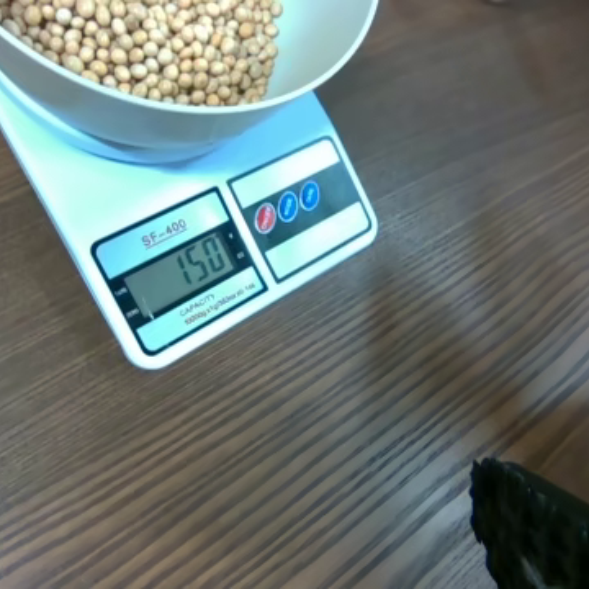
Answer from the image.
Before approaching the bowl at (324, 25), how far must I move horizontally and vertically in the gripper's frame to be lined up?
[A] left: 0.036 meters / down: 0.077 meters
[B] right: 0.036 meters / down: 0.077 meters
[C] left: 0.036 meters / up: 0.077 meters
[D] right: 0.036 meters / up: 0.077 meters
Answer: D
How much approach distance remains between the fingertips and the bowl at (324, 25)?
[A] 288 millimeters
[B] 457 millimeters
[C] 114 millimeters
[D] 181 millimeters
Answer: D
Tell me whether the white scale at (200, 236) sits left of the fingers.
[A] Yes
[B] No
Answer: A
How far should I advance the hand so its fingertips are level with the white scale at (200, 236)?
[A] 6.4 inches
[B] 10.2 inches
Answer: A
